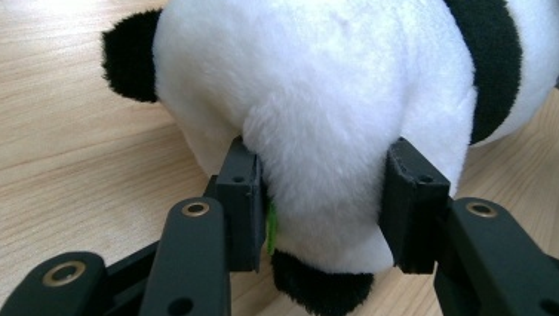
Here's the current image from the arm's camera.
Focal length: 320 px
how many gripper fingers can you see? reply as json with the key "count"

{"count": 2}

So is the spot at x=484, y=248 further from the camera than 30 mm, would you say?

Yes

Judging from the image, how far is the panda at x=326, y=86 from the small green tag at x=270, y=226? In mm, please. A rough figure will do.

Estimated: 44 mm.

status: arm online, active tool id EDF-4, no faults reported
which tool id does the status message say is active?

EDF-4

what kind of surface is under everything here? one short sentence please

it's a light wood-grain surface.

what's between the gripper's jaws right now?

a black and white plush toy

